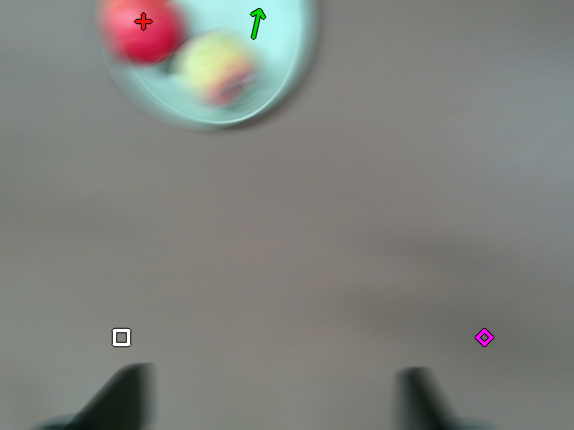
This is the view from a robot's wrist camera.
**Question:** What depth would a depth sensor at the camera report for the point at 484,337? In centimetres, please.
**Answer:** Roughly 55.7 centimeters

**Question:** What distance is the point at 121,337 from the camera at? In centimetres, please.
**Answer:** Roughly 59.7 centimeters

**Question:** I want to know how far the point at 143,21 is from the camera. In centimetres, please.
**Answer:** Roughly 44.2 centimeters

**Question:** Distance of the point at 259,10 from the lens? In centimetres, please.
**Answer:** Roughly 49.2 centimeters

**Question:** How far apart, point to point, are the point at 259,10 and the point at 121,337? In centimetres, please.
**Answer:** Roughly 46.2 centimeters

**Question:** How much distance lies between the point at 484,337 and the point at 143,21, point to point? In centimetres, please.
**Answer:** Roughly 55.9 centimeters

